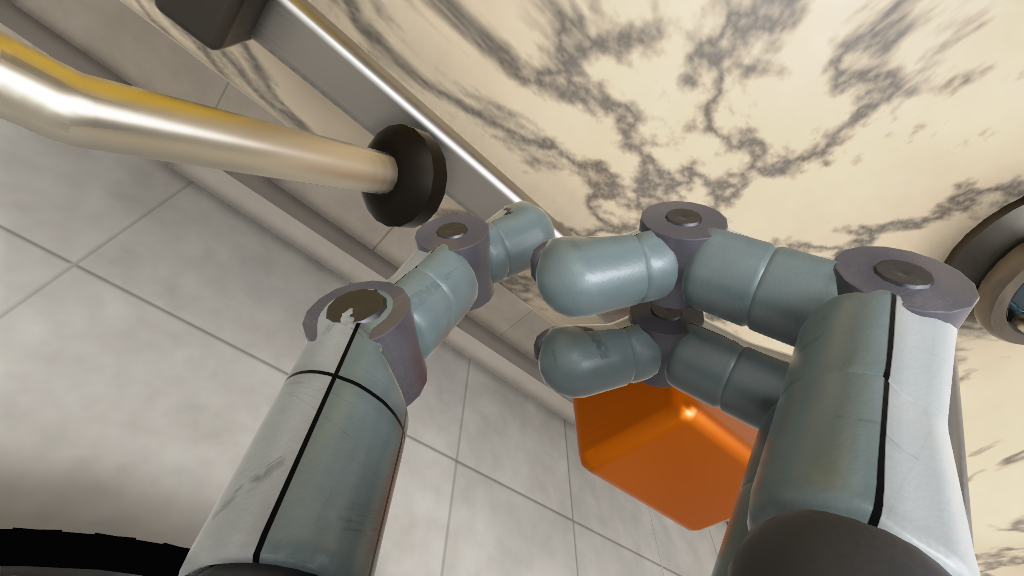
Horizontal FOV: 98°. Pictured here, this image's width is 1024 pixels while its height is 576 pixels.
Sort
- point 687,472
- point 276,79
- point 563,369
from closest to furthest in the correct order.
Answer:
1. point 563,369
2. point 687,472
3. point 276,79

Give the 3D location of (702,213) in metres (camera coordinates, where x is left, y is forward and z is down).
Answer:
(-0.037, 0.088, -0.015)

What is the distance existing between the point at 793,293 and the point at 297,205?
132.7 centimetres

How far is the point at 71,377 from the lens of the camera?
72.8 centimetres

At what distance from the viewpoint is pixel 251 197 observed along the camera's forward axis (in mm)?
1149

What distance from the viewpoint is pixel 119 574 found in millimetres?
504

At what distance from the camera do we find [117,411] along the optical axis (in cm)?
74.4

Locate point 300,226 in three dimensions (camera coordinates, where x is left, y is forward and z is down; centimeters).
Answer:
(56.1, 119.7, -16.3)

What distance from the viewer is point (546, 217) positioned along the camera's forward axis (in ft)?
0.40

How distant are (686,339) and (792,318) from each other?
24 mm

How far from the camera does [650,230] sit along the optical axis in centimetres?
8.4

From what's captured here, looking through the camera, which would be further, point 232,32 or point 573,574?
point 573,574

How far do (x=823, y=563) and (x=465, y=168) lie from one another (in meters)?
0.20

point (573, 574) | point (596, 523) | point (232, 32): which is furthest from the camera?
point (596, 523)

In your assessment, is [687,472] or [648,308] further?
[687,472]

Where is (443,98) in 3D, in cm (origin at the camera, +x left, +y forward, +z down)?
(3.8, 25.1, -10.6)

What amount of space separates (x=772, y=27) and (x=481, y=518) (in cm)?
116.8

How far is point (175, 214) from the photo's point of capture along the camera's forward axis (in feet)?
3.40

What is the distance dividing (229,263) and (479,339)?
28.12 inches

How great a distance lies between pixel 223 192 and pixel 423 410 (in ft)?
2.48

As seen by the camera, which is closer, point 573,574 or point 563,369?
point 563,369

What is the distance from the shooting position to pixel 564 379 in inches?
3.69

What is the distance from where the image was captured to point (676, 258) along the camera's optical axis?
0.08 metres
